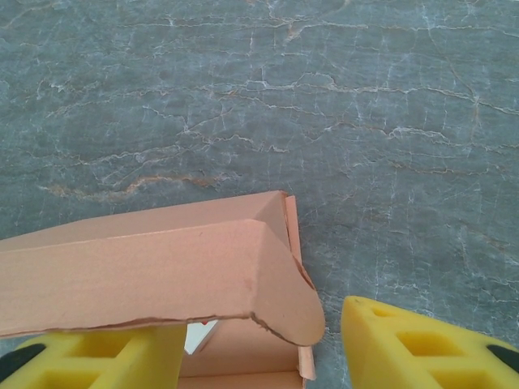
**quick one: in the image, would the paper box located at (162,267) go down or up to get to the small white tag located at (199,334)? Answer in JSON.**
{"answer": "down"}

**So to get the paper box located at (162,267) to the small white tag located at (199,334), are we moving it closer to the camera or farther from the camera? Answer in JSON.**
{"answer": "farther"}

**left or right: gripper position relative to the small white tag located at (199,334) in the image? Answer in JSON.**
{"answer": "right"}

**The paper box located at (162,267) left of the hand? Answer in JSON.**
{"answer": true}

